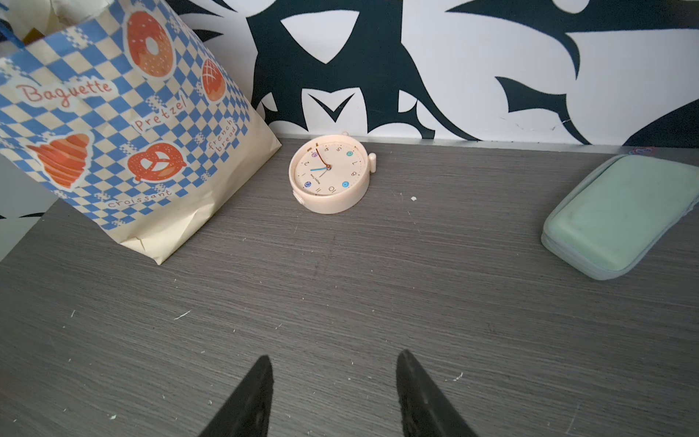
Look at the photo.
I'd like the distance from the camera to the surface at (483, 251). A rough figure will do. Around 32 cm.
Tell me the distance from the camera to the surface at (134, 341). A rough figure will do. 31 cm from the camera.
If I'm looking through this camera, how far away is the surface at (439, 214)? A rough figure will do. 35 cm or so.
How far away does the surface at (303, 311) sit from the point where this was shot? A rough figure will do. Roughly 30 cm from the viewpoint.
